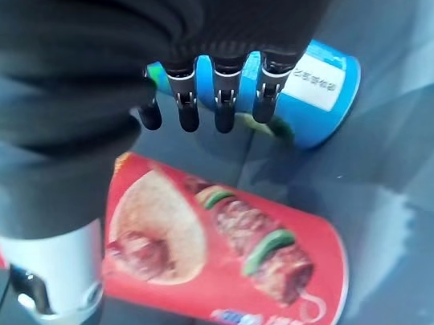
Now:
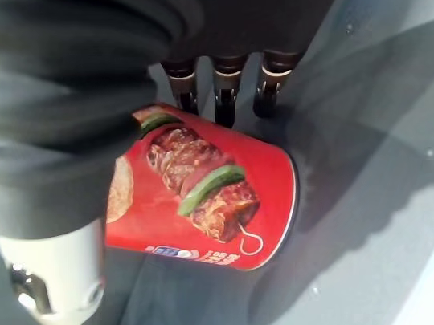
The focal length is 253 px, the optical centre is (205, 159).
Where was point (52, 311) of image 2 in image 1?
on the gripper
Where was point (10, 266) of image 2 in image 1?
on the gripper
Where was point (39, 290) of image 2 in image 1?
on the gripper
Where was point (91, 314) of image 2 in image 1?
on the gripper
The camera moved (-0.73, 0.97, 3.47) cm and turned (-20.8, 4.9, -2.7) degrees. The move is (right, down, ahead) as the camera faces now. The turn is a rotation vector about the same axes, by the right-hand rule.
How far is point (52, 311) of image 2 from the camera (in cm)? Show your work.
Match in image 1: it moves with the camera, so can't triangulate
Depth ≈ 6.5 cm
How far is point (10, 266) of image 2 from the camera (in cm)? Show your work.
Match in image 1: it moves with the camera, so can't triangulate
Depth ≈ 5.9 cm
